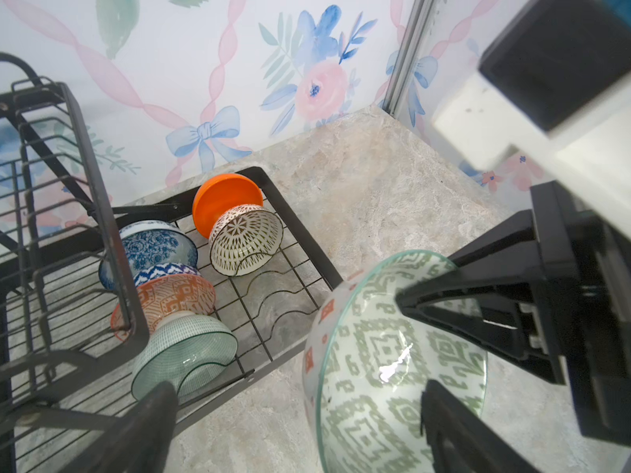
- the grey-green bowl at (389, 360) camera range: 7.1 inches
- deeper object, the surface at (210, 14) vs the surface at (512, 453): the surface at (210, 14)
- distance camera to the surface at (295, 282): 16.7 inches
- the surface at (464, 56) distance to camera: 22.9 inches
